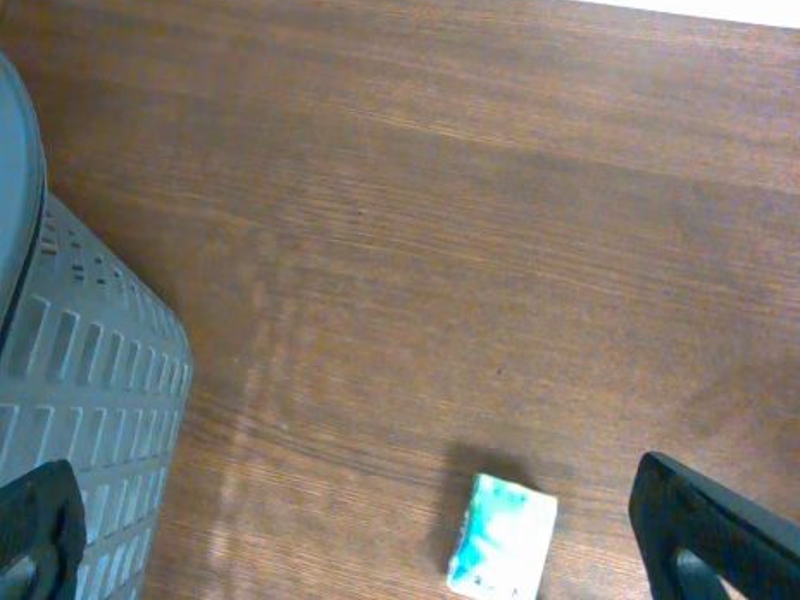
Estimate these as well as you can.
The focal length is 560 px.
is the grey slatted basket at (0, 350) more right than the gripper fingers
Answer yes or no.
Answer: no
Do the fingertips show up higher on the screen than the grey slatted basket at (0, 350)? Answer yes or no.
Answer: No.
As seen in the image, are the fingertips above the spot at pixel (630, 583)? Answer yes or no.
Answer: Yes.
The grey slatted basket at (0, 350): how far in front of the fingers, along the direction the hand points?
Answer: Estimated 0.060 m.
